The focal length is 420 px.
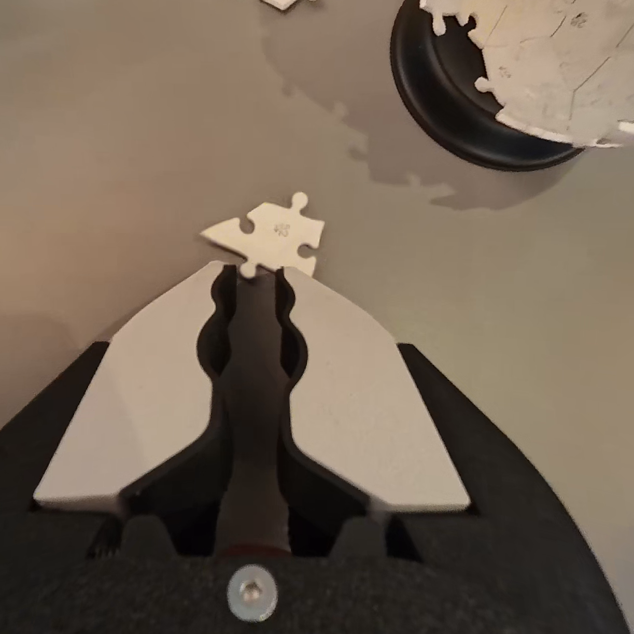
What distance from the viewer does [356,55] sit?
0.162 m

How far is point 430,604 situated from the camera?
0.052 m

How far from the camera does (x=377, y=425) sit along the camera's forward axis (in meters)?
0.078

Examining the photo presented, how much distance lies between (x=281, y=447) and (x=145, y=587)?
0.106 ft

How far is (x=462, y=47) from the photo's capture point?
16.3cm

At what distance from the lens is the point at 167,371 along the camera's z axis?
82 millimetres

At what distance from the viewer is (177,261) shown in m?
0.139

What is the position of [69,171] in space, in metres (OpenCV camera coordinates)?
(-0.089, -0.052, 0.134)

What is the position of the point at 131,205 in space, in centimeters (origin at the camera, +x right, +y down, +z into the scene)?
(-6.7, -4.0, 13.8)

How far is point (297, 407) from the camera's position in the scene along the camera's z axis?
79 mm

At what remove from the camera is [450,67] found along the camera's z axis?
156 millimetres

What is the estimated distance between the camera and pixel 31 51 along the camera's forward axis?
0.135 m

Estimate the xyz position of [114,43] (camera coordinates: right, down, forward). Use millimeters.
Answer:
(-77, -102, 142)
